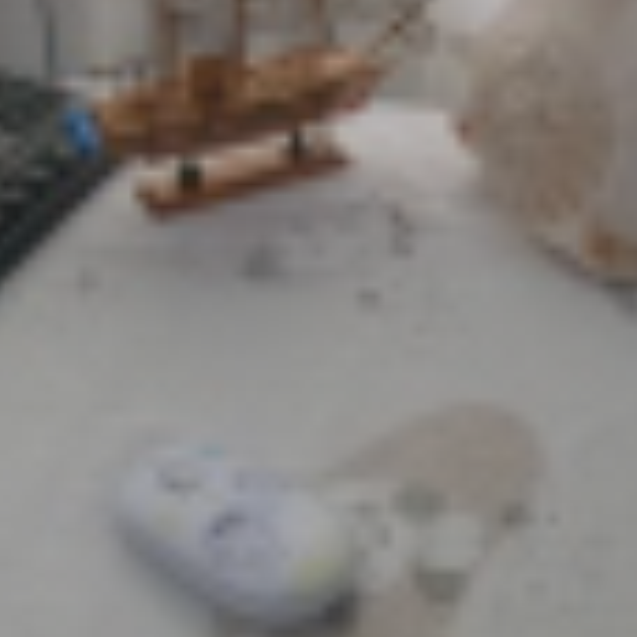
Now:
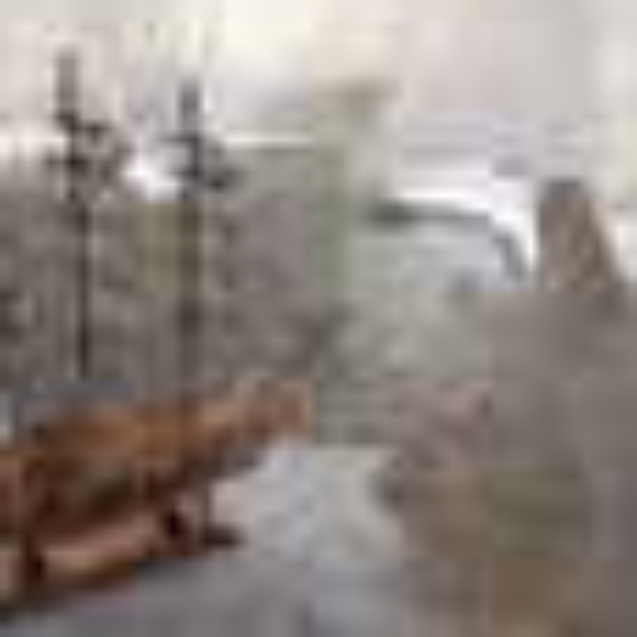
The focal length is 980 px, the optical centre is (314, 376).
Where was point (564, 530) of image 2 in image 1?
[594, 148]
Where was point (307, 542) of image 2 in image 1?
[400, 165]
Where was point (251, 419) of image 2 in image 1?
[360, 67]
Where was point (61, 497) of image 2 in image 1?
[217, 112]
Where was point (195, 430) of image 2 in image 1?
[317, 73]
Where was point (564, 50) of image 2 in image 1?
out of view
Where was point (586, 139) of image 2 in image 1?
out of view
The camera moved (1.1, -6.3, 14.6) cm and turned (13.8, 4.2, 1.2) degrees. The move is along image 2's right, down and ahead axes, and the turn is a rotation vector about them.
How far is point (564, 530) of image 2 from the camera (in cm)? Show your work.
Match in image 1: (594, 148)
Lens distortion: too large to triangulate
Depth ~ 38.7 cm
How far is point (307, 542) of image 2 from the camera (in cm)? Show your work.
Match in image 1: (400, 165)
Lens distortion: small
With the camera's turn undone = (400, 165) rotated by (-13.8, -4.2, -1.2) degrees = (325, 404)
Disparity in y = 404 - 542 = -138 px
Pixels from centre = 404 - 376 = 28 px
Depth = (focal length * move down - pixels from centre * move ahead) / disparity = (980 * (-6.3) - 28 * 14.6) / (-138) = (-6174 - 408.8) / (-138) = -6582.8 / (-138) = 47.7 cm
